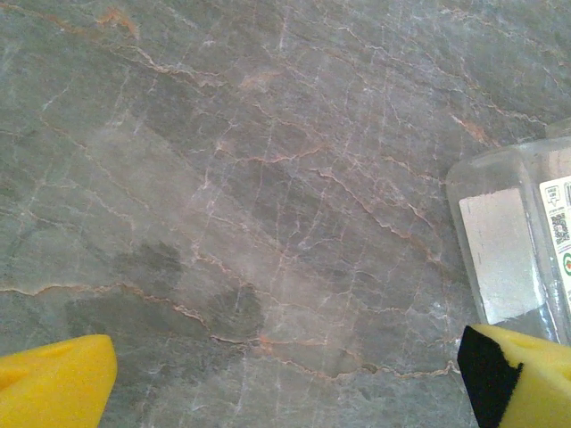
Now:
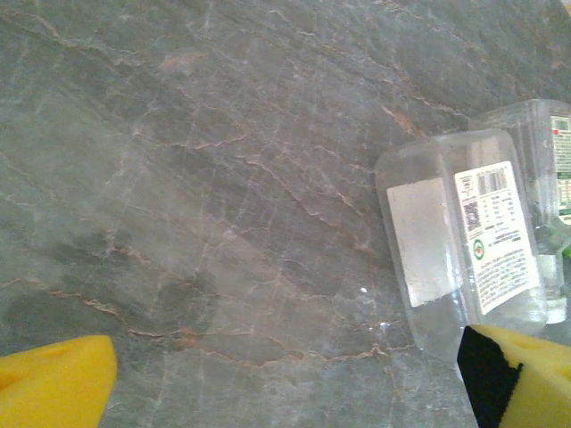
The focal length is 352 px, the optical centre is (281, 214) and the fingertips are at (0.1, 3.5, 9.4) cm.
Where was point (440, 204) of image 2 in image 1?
[522, 216]
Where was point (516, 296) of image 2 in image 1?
out of view
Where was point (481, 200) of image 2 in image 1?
[569, 211]
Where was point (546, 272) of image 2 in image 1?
out of view
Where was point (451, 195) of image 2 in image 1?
[536, 206]
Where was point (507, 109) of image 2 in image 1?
out of view
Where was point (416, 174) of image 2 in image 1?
[493, 184]
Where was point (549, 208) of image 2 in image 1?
out of view
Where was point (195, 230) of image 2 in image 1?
[272, 241]
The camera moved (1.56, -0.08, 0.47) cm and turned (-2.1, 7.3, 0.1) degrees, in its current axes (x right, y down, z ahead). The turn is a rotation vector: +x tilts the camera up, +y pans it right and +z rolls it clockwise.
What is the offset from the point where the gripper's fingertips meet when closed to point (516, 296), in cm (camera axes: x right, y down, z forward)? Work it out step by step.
Same point in image 1: out of view, so can't triangulate
Depth ≈ 22.0 cm
Right of the camera ≈ 14.9 cm
Down from the camera ≈ 5.2 cm
From the fingertips = (right, down, depth) - fingertips = (14.9, 5.2, 22.0) - (0.1, 3.5, 9.4) = (14.8, 1.7, 12.6) cm
Between the fingers? no
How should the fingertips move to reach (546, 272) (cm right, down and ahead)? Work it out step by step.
Same point in image 1: out of view, so can't triangulate
Depth ≈ 25.6 cm
Right of the camera ≈ 19.6 cm
Down from the camera ≈ 4.2 cm
From the fingertips = (right, down, depth) - fingertips = (19.6, 4.2, 25.6) - (0.1, 3.5, 9.4) = (19.5, 0.7, 16.2) cm
Between the fingers? no
